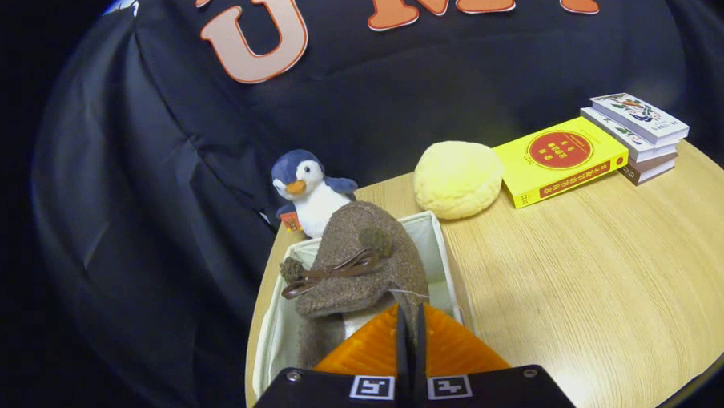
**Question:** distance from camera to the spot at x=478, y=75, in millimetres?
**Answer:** 508mm.

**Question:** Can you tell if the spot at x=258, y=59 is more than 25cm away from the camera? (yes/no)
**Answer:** yes

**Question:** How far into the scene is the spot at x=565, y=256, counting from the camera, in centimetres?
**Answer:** It's 29.5cm away.

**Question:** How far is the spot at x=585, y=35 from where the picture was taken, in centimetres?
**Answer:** Estimated at 34.8cm.

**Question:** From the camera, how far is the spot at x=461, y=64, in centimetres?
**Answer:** About 49.6cm.

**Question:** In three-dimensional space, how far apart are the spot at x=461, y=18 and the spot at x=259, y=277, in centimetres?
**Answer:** Close to 109.8cm.

